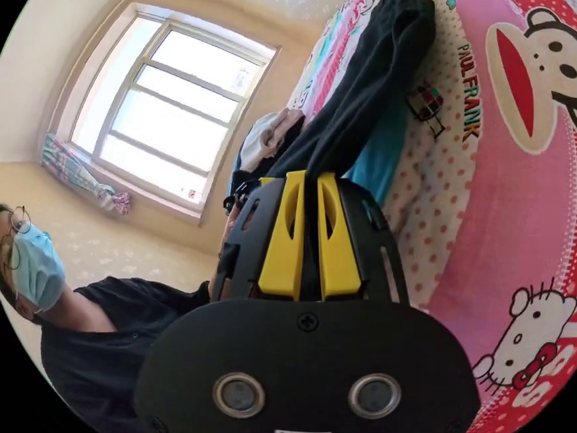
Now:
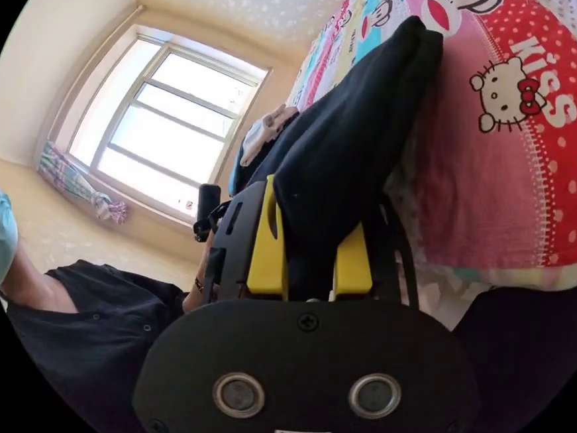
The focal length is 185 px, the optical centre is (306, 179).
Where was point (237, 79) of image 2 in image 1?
[243, 58]
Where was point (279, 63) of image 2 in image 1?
[290, 42]
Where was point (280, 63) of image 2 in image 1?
[290, 41]
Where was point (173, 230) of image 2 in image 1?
[177, 219]
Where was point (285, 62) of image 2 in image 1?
[296, 40]
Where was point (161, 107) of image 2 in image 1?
[162, 90]
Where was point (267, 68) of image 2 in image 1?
[275, 47]
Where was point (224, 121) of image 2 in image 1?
[228, 105]
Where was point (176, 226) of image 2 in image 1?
[179, 215]
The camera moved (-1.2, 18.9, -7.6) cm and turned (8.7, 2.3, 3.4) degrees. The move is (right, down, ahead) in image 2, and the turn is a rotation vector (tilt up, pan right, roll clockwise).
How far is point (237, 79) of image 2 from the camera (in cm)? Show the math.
In image 1: (243, 58)
Lens distortion: too large to triangulate
Depth: about 196.7 cm
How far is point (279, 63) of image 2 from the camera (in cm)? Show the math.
In image 1: (290, 42)
Lens distortion: too large to triangulate
Depth: about 191.4 cm
